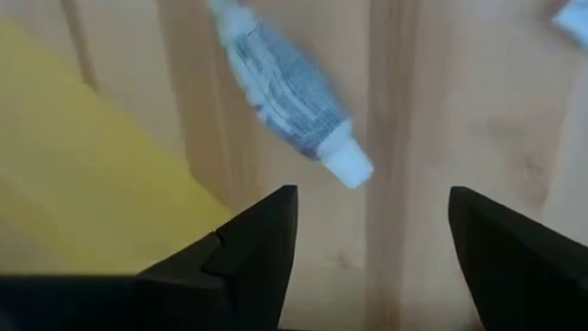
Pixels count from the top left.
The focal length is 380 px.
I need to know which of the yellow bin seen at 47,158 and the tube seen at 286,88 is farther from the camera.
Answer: the yellow bin
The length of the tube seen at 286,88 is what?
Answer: 9.4 centimetres
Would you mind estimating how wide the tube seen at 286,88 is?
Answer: 3.3 centimetres
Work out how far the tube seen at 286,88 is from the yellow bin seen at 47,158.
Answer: 14.0 centimetres
